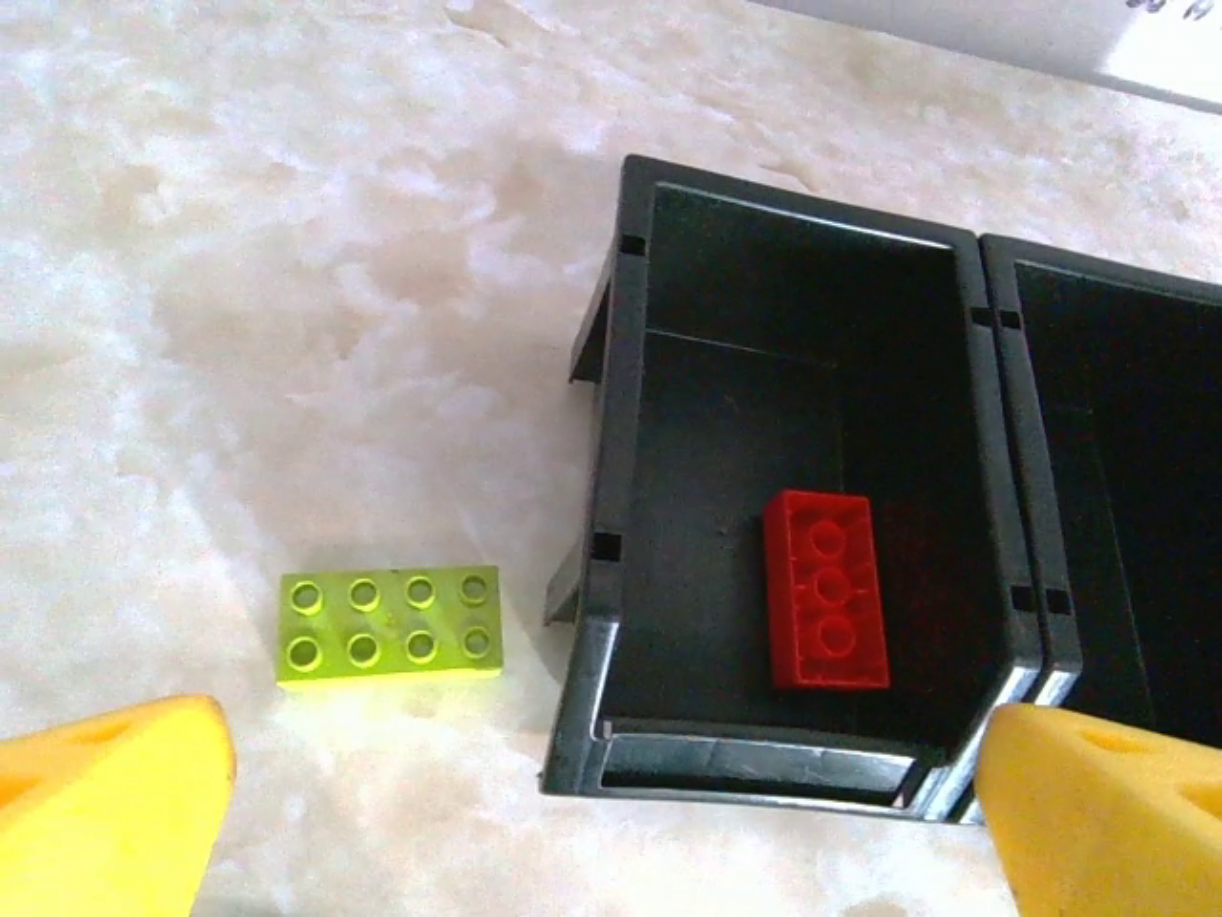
Question: For my lab report, what is the width of the lime green brick at (422, 621)? No need to be exact. Tell me briefly.
Answer: Around 31 millimeters across.

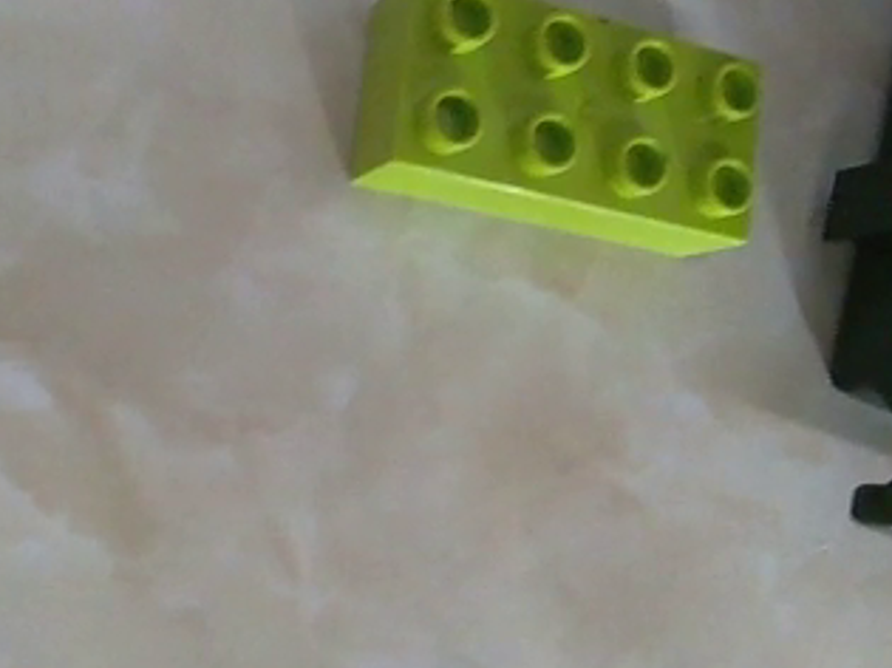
Question: For my lab report, what is the width of the lime green studded plastic brick at (511, 106)? No need to be exact. Tell me briefly.
Answer: Around 34 millimeters across.

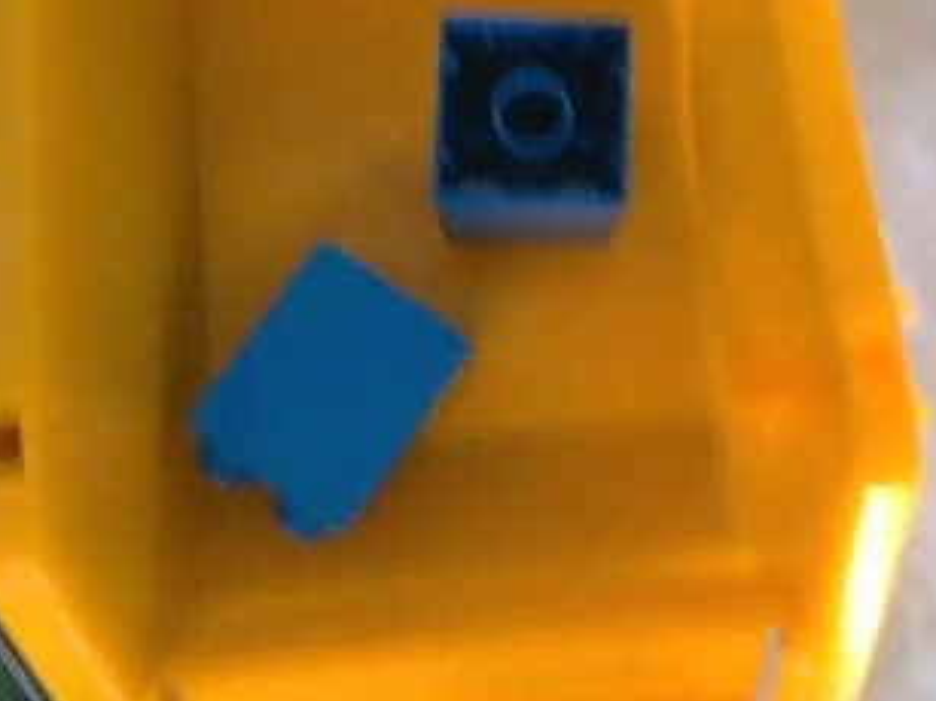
Question: For my lab report, what is the width of the small blue brick at (327, 391)? No need to be exact. Tell me briefly.
Answer: Around 32 millimeters across.

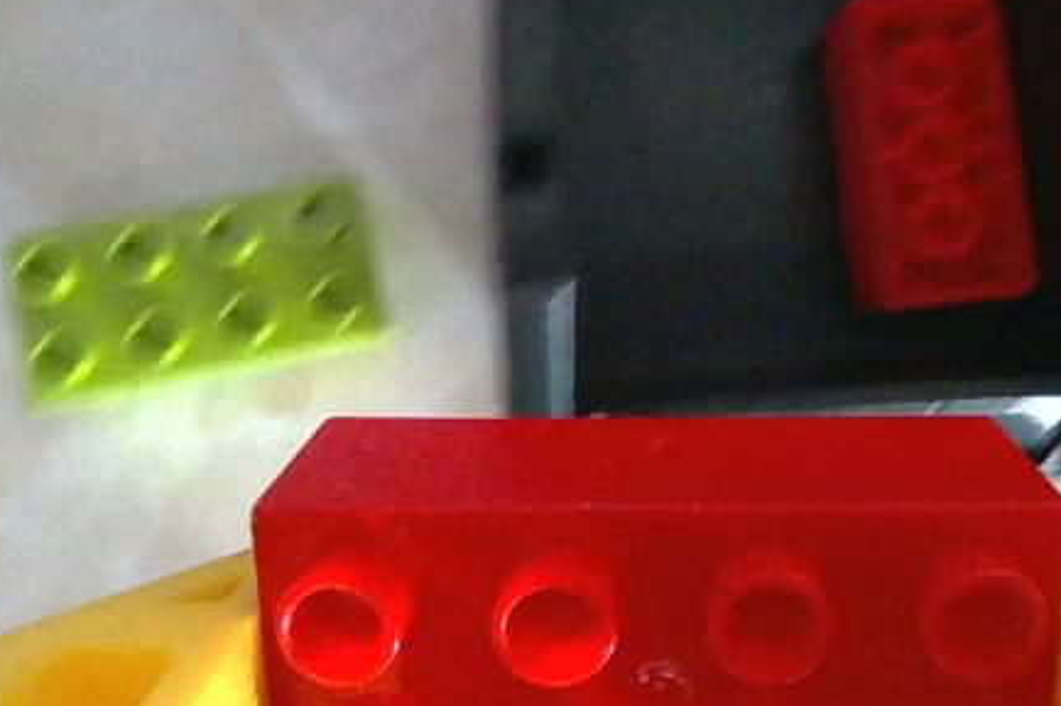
Question: For my lab report, what is the width of the lime green lego at (133, 302)? No need to be exact. Tell me briefly.
Answer: Around 30 millimeters across.

